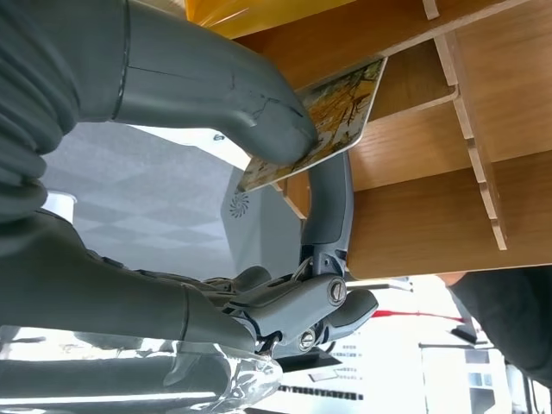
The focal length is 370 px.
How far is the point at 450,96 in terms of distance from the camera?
137 mm

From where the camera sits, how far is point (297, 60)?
0.169 m

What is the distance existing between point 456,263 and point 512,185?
5.4 cm

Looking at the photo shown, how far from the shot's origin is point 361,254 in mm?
248

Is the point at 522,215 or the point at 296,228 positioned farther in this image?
the point at 296,228

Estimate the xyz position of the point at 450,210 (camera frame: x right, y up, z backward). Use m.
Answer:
(0.106, -0.002, -0.219)

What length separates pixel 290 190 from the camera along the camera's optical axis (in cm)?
20.7

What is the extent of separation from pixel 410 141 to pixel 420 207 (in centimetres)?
4.4

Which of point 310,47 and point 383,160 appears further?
point 383,160

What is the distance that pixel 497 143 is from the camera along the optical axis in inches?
7.93

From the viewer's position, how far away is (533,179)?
196mm

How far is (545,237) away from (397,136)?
0.096 m

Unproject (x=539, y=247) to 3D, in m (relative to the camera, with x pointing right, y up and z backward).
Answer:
(0.138, -0.021, -0.185)

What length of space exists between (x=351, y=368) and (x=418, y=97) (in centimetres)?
502.0

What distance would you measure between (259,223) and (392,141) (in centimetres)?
103.5

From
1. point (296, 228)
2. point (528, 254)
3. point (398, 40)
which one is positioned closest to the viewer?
point (398, 40)

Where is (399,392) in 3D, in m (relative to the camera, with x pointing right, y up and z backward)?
(1.511, -2.255, -4.388)

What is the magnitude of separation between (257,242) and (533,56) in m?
1.095

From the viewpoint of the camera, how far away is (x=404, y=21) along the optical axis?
0.135m

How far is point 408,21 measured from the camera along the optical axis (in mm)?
134

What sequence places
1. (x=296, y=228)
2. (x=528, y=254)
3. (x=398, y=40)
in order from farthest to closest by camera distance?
(x=296, y=228)
(x=528, y=254)
(x=398, y=40)

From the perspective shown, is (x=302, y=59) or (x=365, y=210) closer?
(x=302, y=59)

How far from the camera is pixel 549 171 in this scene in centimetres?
19.2
